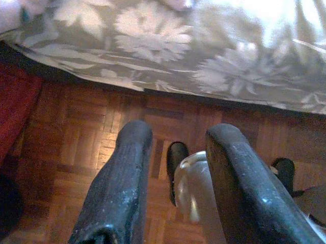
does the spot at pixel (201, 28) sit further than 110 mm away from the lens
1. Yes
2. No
1.
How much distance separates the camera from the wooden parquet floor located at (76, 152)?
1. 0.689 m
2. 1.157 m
1.
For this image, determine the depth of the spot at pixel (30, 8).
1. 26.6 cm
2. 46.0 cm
1.
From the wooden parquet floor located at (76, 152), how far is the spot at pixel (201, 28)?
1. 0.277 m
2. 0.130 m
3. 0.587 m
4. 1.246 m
3.
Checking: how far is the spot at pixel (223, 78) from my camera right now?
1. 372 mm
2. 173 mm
1.
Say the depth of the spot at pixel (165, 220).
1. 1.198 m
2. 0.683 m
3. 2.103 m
2.
